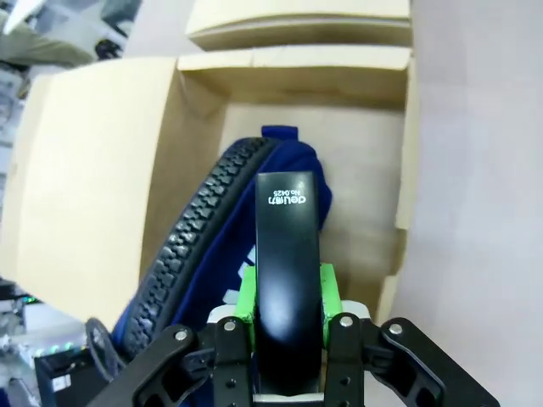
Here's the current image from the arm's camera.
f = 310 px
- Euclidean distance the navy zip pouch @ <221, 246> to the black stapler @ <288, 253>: 5.0cm
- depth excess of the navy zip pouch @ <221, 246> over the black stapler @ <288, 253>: 3.7cm
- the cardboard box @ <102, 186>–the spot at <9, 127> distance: 368.5cm
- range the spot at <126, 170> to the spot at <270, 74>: 13.5cm
